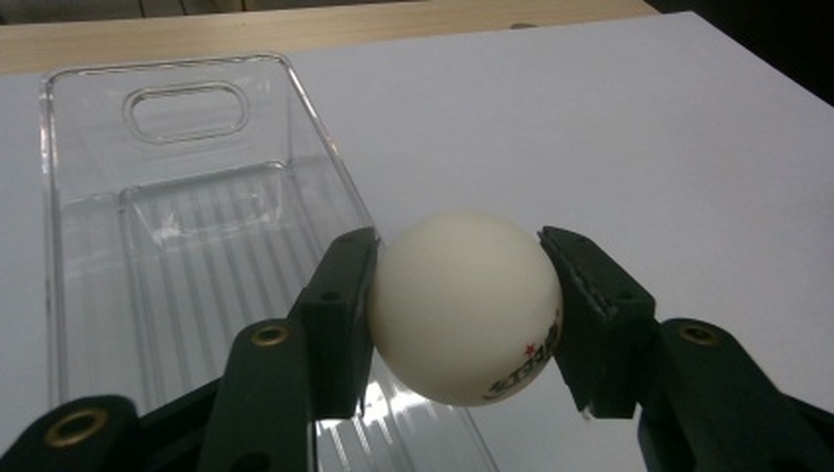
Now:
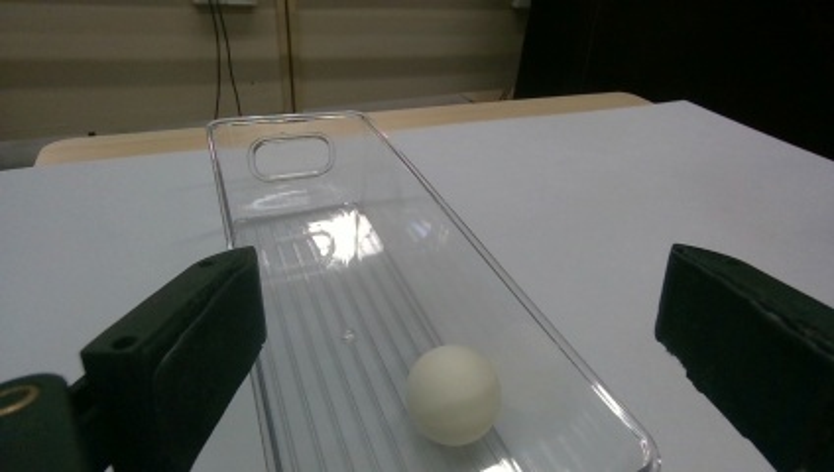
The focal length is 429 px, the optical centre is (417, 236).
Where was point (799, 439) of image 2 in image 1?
on the gripper
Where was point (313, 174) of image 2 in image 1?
[223, 131]
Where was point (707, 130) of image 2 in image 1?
[710, 58]
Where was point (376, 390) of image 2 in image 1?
hidden
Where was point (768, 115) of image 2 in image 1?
[775, 23]
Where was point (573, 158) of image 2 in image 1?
[555, 95]
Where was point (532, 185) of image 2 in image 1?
[502, 136]
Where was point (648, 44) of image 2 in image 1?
out of view
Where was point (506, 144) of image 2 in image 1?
[479, 71]
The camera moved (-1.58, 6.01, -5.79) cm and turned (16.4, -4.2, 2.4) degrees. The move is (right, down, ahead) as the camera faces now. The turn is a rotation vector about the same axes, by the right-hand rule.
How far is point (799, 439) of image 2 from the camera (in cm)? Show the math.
Match in image 1: it moves with the camera, so can't triangulate
Depth by eye: about 6.3 cm
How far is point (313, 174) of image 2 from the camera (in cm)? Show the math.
Match in image 1: (223, 131)
Lens distortion: small
With the camera's turn undone = (223, 131) rotated by (-16.4, 4.2, -2.4) degrees = (263, 264)
Shift in y = 264 - 174 = 90 px
Pixels from centre = 264 - 236 = 28 px
Depth = (focal length * move down - pixels from centre * move ahead) / shift = (429 * 6.01 - 28 * (-5.79)) / 90 = (2578.29 - (-162.12)) / 90 = 2740.41 / 90 = 30.4 cm
